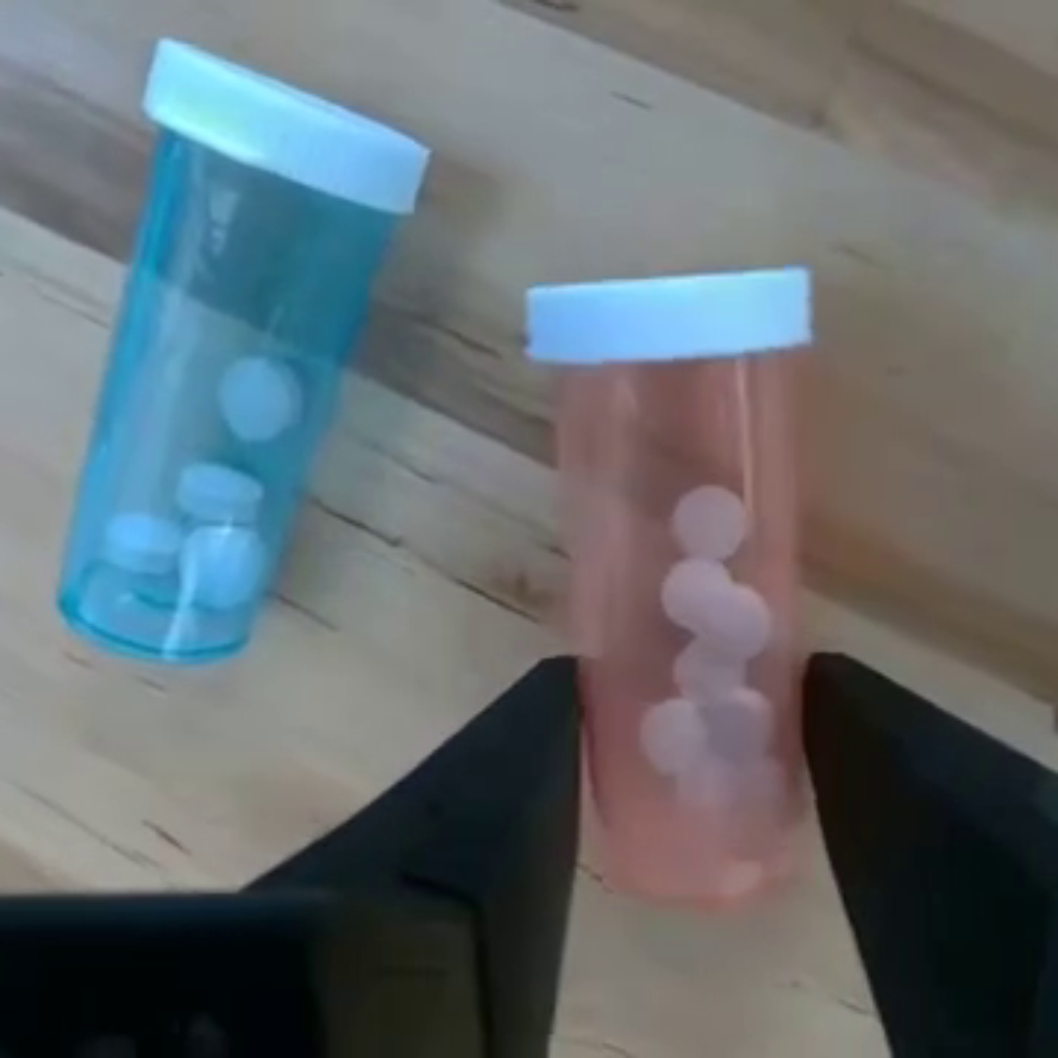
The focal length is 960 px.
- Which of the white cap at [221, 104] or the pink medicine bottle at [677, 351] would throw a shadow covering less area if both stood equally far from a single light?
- The white cap
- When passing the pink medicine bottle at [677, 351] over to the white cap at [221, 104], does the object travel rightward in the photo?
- No
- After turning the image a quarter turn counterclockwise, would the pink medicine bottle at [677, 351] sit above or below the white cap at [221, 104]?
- Above
